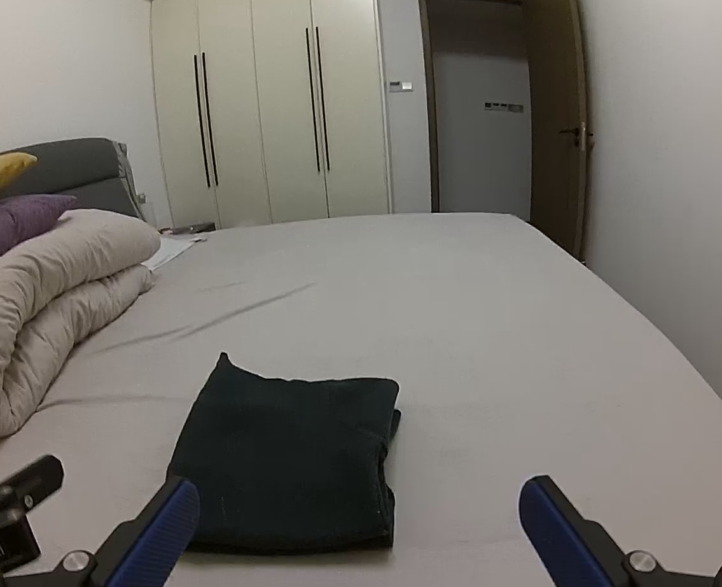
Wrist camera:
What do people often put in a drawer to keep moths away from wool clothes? Cedar blocks or mothballs
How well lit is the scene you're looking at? It's rather dim, with soft indoor light, but things can still be made out.
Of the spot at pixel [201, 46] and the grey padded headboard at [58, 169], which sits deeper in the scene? The spot at pixel [201, 46].
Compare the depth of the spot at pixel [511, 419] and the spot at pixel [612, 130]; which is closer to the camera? The spot at pixel [511, 419].
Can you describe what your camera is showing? A bedroom seen from over a bed with a pale sheet, with a folded dark cloth item in front of the gripper, bunched bedding and pillows to the left, and a cream wardrobe and a doorway at the back.
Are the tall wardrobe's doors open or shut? They're shut.
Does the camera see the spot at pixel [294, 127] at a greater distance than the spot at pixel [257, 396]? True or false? True.
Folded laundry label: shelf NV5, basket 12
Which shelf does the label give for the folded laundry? Shelf NV5
